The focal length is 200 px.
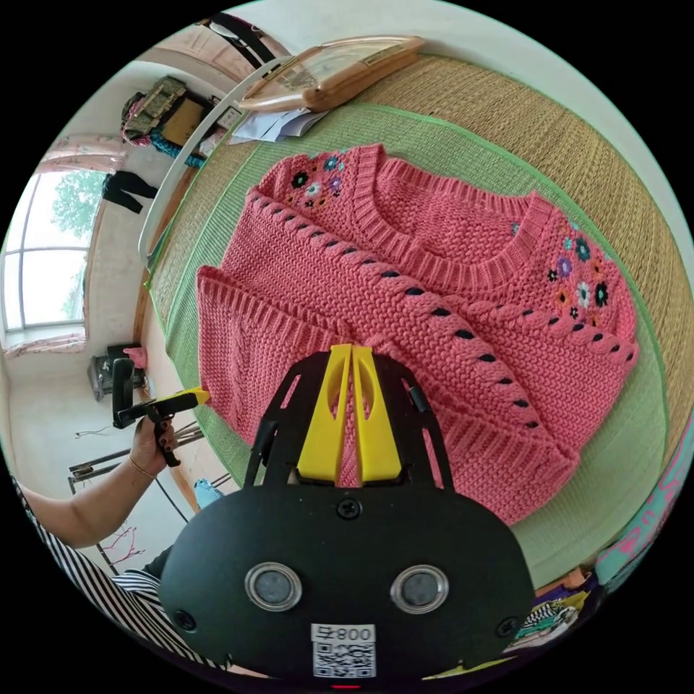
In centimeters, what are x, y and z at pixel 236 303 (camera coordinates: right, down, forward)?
(-13.9, -6.2, 22.1)

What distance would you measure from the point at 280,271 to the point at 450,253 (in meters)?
0.193

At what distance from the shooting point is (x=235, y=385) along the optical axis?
25.6 centimetres

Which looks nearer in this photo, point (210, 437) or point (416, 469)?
point (416, 469)

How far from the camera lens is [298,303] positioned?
21.2 centimetres

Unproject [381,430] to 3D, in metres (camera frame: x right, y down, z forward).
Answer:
(0.011, 0.028, 0.073)

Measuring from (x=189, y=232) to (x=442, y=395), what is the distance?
25.78 inches

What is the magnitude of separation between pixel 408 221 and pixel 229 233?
326 mm

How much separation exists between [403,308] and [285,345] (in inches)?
4.83

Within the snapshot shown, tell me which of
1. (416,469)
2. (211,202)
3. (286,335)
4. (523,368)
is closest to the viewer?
(416,469)

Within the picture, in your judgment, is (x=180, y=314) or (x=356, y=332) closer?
(x=356, y=332)

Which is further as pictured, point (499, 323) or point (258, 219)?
point (258, 219)

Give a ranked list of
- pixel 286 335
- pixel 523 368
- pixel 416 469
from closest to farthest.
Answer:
pixel 416 469, pixel 523 368, pixel 286 335

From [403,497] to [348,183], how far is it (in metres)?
0.288

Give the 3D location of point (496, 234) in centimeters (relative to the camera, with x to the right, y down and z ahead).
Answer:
(14.2, -11.7, 14.8)

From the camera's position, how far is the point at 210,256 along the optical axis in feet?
1.099

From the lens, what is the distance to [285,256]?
0.753 ft

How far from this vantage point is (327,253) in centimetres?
19.9

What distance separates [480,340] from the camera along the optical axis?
14.6cm

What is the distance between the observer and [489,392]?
145 mm

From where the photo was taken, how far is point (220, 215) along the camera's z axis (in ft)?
1.037

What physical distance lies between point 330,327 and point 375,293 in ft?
0.187

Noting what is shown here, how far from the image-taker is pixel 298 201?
0.730ft
